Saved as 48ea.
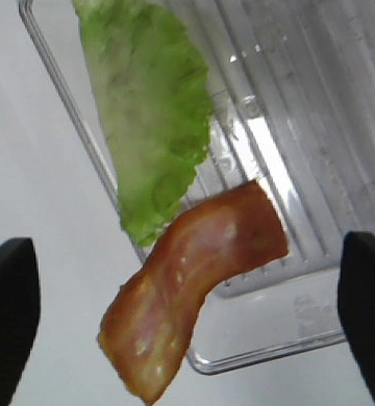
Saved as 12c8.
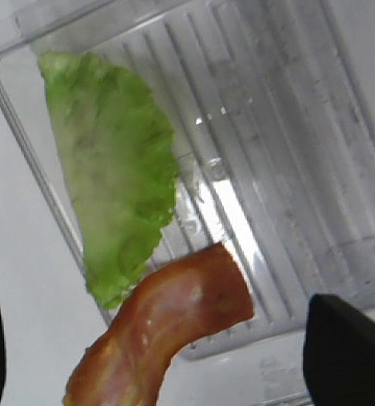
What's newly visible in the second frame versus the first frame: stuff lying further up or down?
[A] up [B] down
A
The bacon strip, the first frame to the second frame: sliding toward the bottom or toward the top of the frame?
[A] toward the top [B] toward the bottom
B
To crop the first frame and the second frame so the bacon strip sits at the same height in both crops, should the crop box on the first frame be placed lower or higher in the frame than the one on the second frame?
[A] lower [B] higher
B
